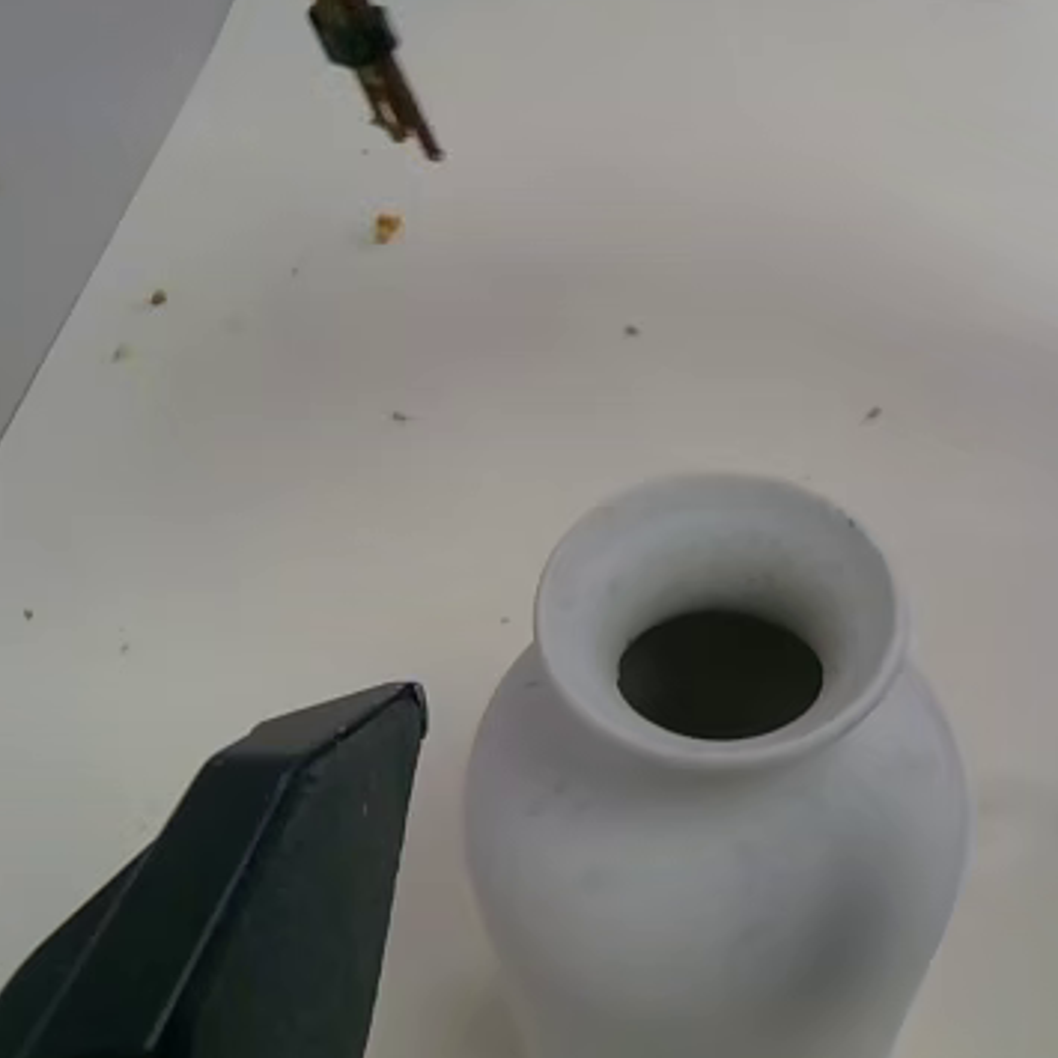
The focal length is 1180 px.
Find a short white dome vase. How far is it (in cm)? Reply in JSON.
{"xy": [719, 865], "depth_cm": 14.2}
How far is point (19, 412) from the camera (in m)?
0.374
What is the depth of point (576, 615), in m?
0.146
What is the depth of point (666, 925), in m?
0.145
